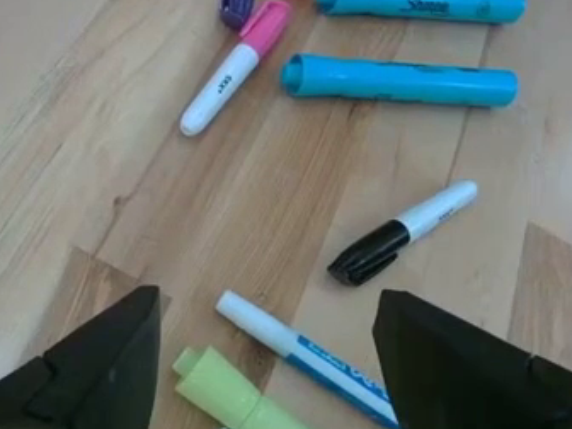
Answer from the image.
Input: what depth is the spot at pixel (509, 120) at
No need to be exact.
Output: 12 in.
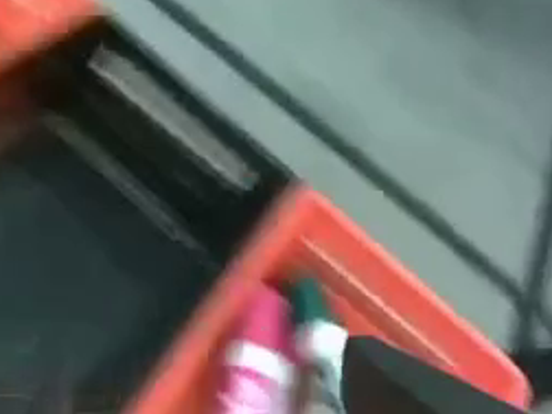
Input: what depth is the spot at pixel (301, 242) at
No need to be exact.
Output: 11 in.
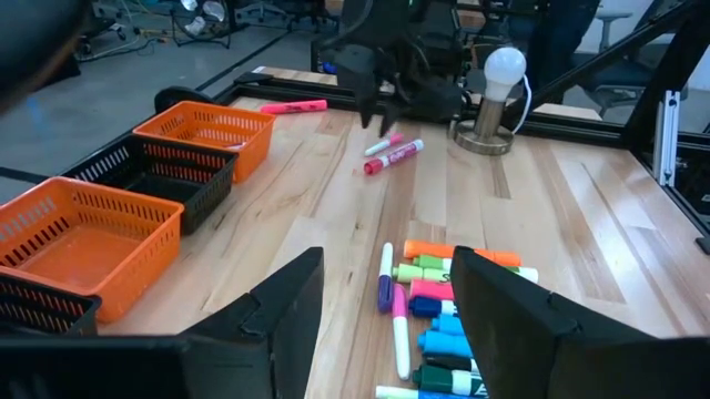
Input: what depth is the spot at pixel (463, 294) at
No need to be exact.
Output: 4 in.
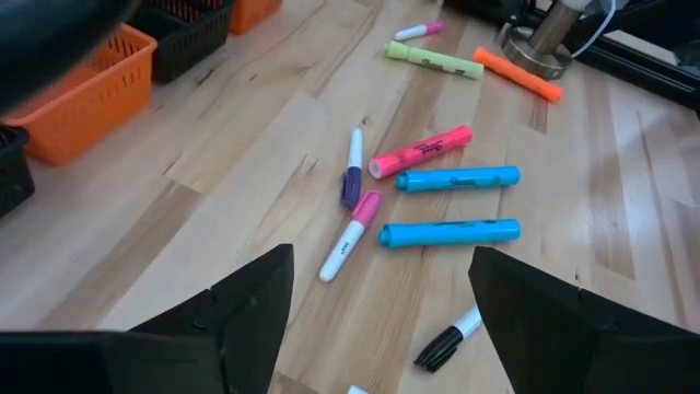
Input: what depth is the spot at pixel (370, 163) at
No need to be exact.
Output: 13 in.
